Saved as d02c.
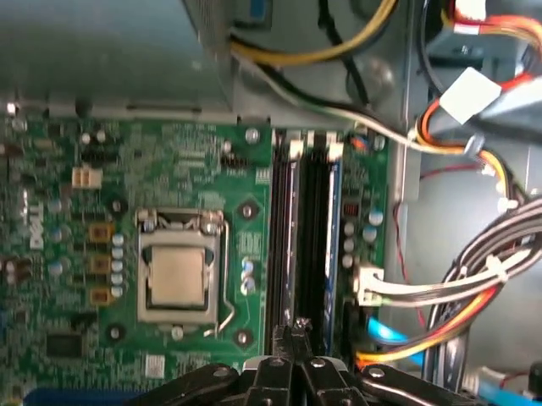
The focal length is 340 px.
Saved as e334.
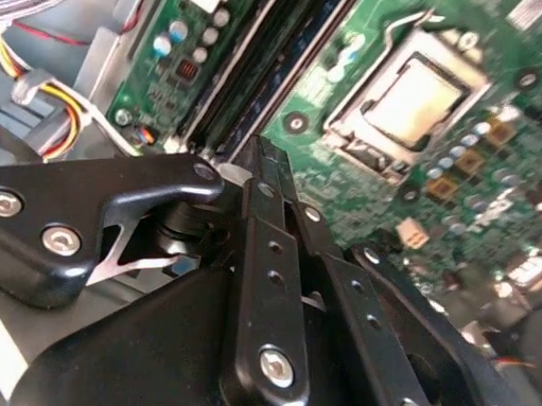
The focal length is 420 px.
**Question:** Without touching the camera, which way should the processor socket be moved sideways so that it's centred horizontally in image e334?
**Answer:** Left.

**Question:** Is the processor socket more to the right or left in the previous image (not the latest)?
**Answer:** Left.

